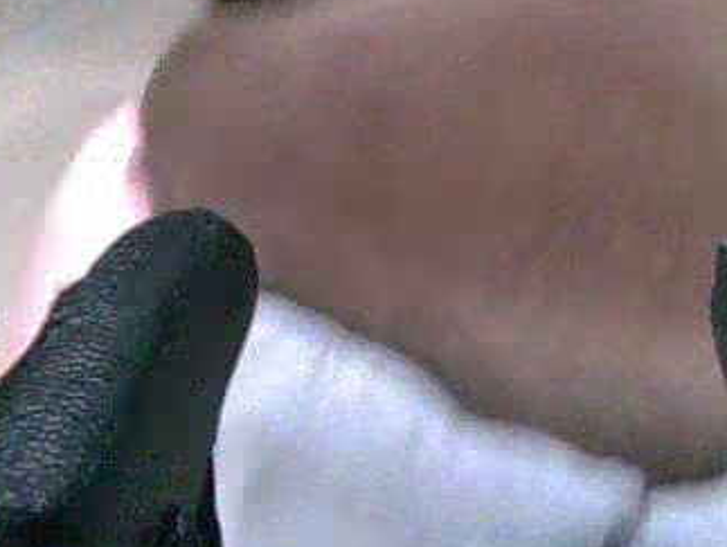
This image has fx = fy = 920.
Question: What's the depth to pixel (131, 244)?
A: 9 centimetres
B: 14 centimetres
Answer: A

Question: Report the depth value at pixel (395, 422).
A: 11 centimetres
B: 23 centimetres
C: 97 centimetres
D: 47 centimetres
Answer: D

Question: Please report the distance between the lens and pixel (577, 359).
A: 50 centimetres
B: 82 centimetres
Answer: A

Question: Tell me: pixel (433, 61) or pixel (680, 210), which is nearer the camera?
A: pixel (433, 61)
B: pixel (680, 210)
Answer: B

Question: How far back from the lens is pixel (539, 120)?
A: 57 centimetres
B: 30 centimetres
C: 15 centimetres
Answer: A

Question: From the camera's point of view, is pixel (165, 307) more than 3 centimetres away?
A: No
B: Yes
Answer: B

